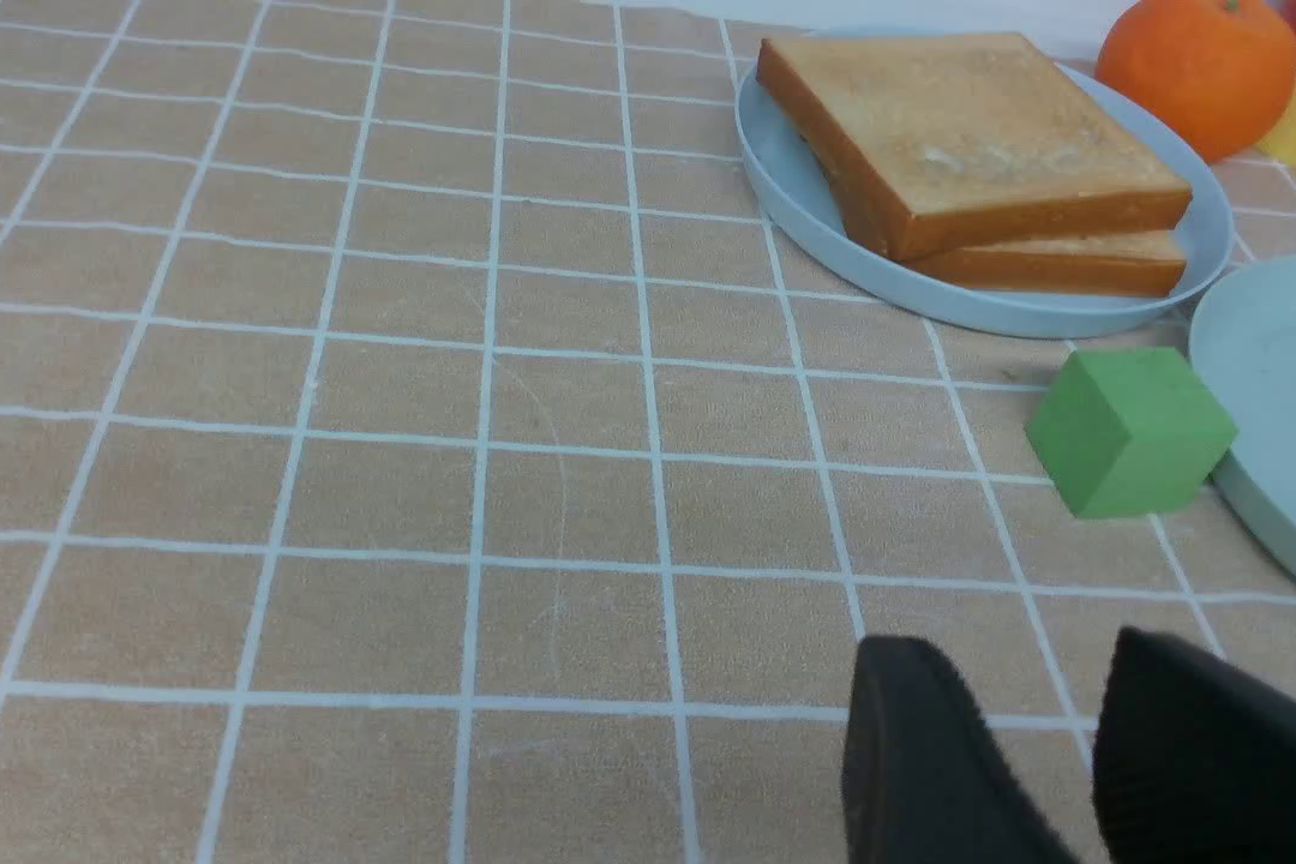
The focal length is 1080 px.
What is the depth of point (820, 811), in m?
0.222
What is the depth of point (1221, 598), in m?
0.284
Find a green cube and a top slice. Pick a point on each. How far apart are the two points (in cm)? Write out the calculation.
Green cube: pixel (1129, 430), depth ~ 27.4 cm
Top slice: pixel (948, 121), depth ~ 38.4 cm
Offset in the image plane ~ 11.1 cm
Depth offset = 38.4 - 27.4 = 11.0 cm
Total distance = sqrt(offset in the image plane**2 + depth offset**2) = sqrt(11.1**2 + 11.0**2) = 15.6 cm
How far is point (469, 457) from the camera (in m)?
0.272
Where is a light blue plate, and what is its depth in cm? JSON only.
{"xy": [1044, 316], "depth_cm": 33.3}
